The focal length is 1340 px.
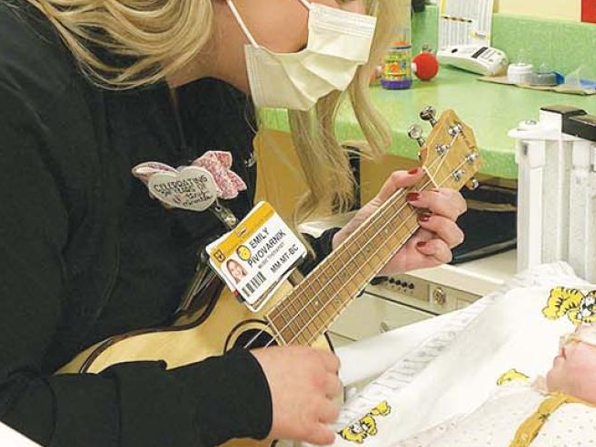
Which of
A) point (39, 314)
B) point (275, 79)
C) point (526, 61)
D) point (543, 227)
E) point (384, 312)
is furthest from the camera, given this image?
point (526, 61)

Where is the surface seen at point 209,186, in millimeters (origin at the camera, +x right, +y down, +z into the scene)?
(-92, -39, 1409)

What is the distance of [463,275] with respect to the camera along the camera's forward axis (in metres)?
2.11

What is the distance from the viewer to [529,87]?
2.65 meters

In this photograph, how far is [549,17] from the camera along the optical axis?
269 cm

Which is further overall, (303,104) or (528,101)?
(528,101)

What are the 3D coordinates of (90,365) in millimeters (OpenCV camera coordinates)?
(-204, 140, 1347)

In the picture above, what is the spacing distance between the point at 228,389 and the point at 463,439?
0.25m

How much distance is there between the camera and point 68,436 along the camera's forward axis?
3.93 ft

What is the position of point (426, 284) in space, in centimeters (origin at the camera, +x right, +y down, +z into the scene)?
(21, 10, 222)

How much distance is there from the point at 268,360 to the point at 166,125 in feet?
0.90

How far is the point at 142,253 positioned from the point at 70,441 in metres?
0.27

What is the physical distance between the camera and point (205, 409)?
1268 mm

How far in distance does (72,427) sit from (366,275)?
46cm

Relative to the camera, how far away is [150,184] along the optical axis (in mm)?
1371

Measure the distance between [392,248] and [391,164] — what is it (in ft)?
3.26

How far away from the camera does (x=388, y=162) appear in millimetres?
2583

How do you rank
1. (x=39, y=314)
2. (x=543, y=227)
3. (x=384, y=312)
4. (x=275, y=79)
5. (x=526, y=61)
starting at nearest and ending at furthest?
(x=39, y=314), (x=275, y=79), (x=543, y=227), (x=384, y=312), (x=526, y=61)

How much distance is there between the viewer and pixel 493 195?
2.46 m

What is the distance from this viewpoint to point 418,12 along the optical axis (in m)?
2.93

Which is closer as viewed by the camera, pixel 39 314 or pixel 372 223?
pixel 39 314

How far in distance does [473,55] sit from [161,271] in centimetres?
148
